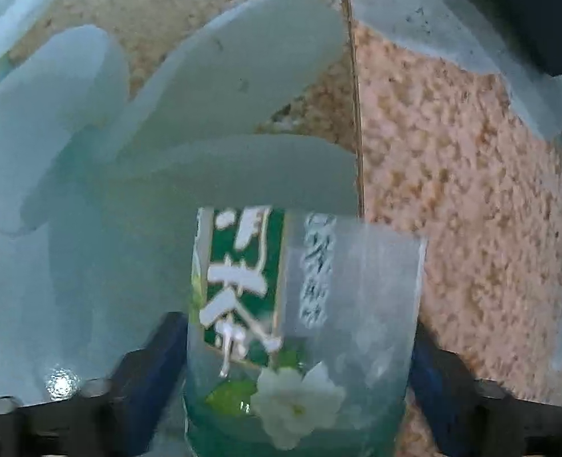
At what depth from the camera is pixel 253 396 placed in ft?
0.217

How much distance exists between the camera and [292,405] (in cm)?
6.4

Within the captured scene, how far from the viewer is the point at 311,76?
0.123 meters

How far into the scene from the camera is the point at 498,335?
139 mm

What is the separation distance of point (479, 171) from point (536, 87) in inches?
2.72

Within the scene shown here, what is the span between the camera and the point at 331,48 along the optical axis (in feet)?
0.404

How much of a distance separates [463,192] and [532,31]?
9.5 cm

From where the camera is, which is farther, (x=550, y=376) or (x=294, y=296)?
(x=550, y=376)

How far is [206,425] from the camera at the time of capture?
7.2cm

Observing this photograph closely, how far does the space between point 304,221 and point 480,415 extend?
2.36 inches

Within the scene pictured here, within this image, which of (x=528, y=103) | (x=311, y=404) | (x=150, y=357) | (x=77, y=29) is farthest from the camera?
(x=528, y=103)

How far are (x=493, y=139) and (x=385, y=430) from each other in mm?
130

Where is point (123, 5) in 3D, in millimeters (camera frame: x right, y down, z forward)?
(-66, -90, 112)

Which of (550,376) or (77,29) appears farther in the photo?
(550,376)

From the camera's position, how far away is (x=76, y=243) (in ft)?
0.378

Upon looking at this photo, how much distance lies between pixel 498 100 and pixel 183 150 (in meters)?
0.141

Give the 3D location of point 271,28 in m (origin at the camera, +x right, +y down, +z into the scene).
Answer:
(-0.004, -0.077, 0.120)

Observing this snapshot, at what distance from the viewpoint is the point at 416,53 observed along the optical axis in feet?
0.419

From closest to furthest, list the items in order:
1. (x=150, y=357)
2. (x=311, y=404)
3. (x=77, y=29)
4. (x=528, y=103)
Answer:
(x=311, y=404) → (x=150, y=357) → (x=77, y=29) → (x=528, y=103)

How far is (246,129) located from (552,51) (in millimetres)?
153

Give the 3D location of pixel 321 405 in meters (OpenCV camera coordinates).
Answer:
(0.008, 0.036, 0.065)

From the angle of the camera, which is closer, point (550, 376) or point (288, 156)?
point (288, 156)

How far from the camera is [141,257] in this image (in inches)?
4.67
